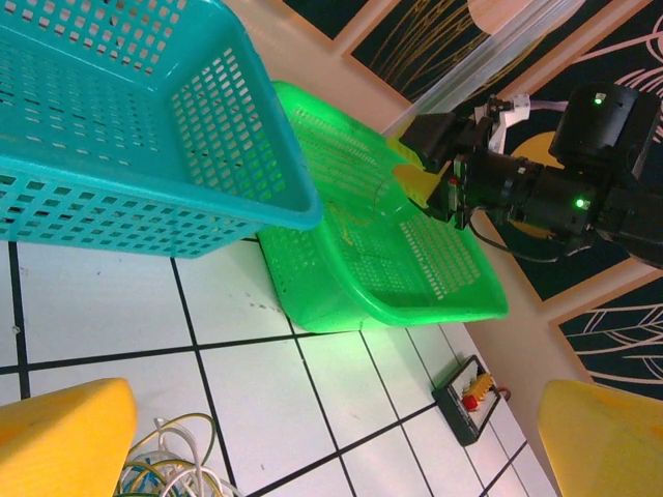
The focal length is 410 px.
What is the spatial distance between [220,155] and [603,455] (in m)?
0.33

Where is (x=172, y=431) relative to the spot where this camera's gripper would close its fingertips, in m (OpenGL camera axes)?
(-0.091, -0.069, -0.139)

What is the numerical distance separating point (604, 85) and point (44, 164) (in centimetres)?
39.2

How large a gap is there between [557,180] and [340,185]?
27.7 centimetres

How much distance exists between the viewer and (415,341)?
0.51 metres

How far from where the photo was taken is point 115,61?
36.1cm

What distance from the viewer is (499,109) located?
1.375ft

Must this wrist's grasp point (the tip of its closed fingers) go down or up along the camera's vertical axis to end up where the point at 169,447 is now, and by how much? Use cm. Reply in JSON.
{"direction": "down", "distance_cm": 7.9}

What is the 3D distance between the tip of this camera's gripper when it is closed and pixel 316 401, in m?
0.26

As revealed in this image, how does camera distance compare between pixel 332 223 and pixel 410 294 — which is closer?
pixel 332 223

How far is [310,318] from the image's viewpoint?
351 mm

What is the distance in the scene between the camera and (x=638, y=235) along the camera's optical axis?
0.30 meters

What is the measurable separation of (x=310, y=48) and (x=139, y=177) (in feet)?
1.60

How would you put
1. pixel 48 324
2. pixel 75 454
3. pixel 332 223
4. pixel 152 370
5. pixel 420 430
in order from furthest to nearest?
pixel 332 223 → pixel 420 430 → pixel 152 370 → pixel 48 324 → pixel 75 454

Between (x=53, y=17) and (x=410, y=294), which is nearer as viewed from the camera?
(x=53, y=17)

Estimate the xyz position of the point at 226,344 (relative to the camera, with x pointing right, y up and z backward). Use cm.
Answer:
(-7.6, -6.9, -30.2)

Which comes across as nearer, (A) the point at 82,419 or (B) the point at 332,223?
(A) the point at 82,419

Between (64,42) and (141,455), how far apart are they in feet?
1.06

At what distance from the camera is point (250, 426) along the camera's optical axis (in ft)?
0.91

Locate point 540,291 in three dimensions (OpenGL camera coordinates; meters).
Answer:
(0.342, -0.066, -0.662)

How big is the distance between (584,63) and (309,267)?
0.62m

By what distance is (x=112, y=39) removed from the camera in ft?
1.15

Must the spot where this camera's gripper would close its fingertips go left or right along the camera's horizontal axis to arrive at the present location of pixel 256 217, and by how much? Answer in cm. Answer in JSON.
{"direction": "left", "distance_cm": 4.3}

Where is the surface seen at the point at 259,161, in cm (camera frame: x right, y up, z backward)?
(-5.5, 7.1, -32.3)

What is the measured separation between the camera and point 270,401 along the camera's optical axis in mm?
303

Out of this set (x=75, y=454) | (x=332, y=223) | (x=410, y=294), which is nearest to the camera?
(x=75, y=454)

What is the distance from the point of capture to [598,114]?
0.33 meters
